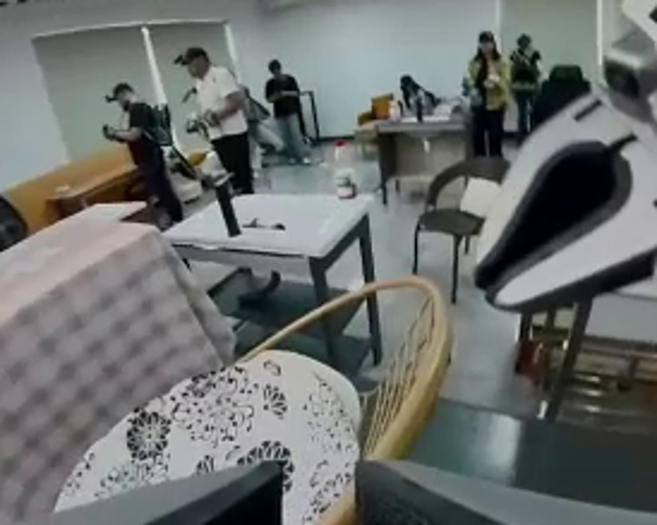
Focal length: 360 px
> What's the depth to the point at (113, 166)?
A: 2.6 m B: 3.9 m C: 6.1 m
B
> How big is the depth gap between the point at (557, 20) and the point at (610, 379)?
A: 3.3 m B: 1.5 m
A
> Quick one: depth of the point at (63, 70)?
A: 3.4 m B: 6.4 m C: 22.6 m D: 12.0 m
A
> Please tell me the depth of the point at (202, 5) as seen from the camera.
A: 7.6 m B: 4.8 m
B
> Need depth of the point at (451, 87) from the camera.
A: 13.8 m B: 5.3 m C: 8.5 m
B
